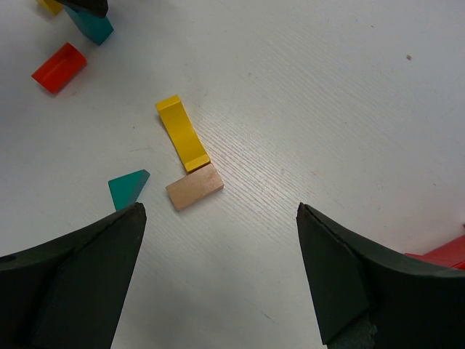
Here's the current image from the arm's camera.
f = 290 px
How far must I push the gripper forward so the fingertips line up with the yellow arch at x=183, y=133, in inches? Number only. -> 5.2
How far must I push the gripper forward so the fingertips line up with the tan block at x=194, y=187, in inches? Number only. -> 3.1
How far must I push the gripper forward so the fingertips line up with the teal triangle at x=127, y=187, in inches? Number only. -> 3.0
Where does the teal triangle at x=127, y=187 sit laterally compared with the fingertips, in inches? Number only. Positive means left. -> 3.6
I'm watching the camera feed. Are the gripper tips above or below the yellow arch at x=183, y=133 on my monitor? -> Below.
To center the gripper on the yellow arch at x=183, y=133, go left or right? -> left
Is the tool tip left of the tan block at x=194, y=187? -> No.
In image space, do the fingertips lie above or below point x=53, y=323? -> Above.
